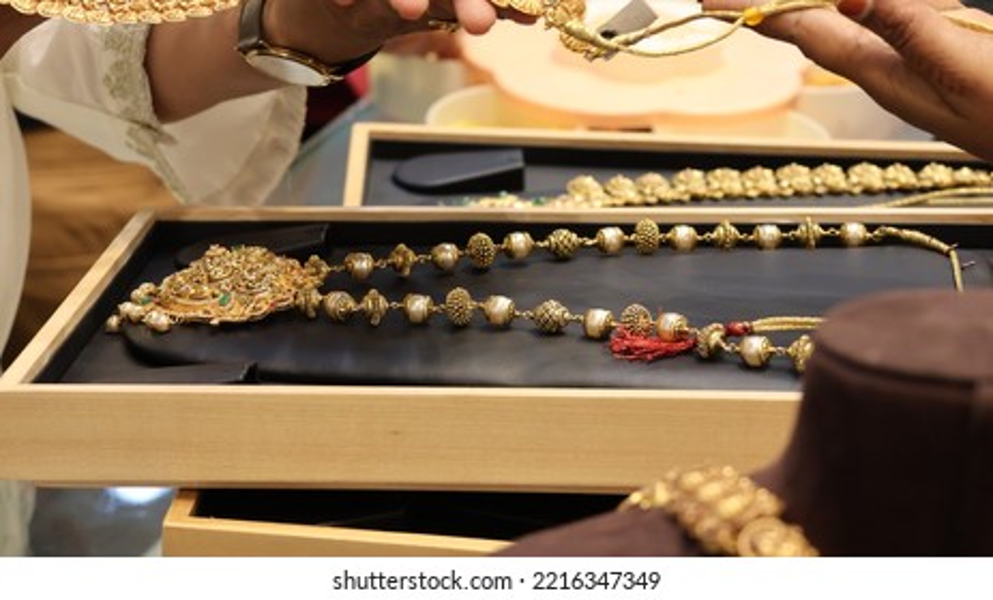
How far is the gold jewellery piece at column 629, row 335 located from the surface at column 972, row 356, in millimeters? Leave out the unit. 274
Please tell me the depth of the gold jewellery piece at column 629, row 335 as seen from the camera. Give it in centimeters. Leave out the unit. 71.2
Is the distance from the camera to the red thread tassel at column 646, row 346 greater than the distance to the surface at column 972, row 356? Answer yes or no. yes
